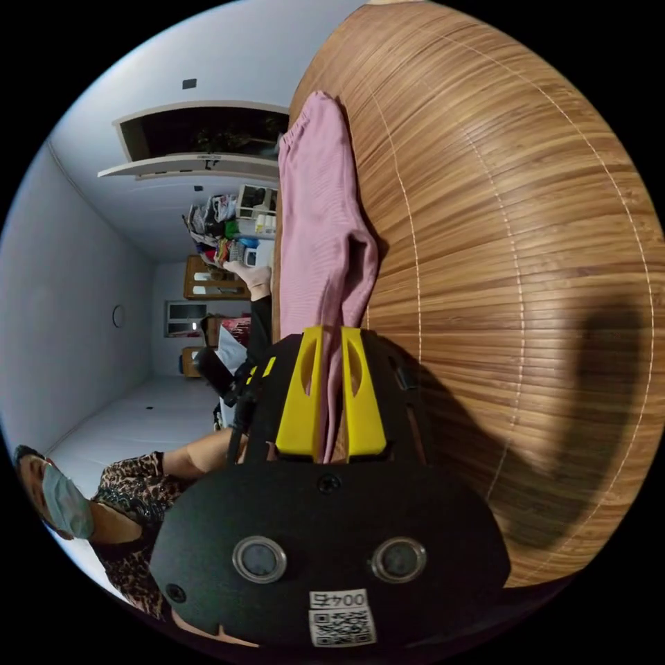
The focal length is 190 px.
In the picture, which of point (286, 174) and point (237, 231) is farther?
point (237, 231)

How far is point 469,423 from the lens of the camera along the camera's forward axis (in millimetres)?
97

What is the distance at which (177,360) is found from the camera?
4.064 m

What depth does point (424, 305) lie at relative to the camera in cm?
13.0

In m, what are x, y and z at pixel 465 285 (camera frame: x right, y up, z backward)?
(0.081, 0.032, -0.100)

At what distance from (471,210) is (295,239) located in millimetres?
338

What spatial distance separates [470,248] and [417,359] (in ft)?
0.283

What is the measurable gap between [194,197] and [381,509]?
11.380 ft

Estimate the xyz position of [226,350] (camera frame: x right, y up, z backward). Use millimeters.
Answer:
(-919, -106, -1500)

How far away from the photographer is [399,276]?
0.152m

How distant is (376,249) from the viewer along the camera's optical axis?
0.169 metres

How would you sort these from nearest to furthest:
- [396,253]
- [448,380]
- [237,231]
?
[448,380] < [396,253] < [237,231]

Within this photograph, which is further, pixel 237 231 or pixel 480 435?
pixel 237 231

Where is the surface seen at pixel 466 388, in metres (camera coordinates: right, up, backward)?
(0.082, -0.031, -0.101)

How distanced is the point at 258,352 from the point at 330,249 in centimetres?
63.9

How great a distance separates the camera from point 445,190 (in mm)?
99

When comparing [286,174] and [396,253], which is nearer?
[396,253]

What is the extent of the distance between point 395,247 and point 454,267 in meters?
0.062

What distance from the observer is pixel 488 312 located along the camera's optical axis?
8.9 centimetres

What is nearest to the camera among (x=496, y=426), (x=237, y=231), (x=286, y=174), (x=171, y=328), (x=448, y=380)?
(x=496, y=426)

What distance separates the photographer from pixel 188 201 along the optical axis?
6.519ft

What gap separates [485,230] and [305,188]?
0.319 metres

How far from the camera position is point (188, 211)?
2.215 metres
